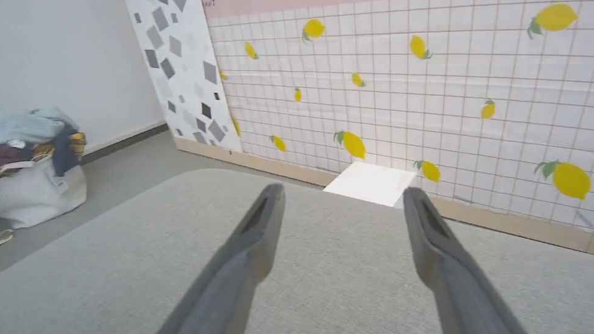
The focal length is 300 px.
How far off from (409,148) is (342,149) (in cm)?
23.9

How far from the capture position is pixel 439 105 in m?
0.752

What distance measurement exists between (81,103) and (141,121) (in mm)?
326

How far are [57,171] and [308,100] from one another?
3.459ft

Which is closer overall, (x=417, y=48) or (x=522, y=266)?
(x=522, y=266)

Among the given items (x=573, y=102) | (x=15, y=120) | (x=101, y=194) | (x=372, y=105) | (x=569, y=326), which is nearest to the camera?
(x=569, y=326)

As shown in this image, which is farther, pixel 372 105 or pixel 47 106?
pixel 47 106

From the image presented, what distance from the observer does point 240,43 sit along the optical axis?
3.569 feet

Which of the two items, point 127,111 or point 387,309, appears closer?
point 387,309

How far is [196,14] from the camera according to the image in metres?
1.148

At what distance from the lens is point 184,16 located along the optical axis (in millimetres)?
1194

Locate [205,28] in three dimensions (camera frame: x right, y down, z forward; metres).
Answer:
(-0.333, -0.510, 1.154)

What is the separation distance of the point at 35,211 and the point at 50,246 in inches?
41.13

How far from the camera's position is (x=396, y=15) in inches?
28.47

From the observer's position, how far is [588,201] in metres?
0.624

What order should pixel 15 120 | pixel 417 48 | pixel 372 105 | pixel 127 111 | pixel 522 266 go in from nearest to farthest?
pixel 522 266 → pixel 417 48 → pixel 372 105 → pixel 15 120 → pixel 127 111

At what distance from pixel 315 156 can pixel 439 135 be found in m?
0.464

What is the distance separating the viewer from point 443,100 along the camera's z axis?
2.435ft

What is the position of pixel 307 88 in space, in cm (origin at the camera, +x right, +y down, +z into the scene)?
(3.5, -25.7, 100.2)

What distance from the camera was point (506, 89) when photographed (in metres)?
0.639

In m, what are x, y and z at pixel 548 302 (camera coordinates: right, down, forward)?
(0.223, 0.121, 0.241)

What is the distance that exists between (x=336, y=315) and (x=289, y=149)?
0.945 m

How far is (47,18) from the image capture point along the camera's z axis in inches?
59.48
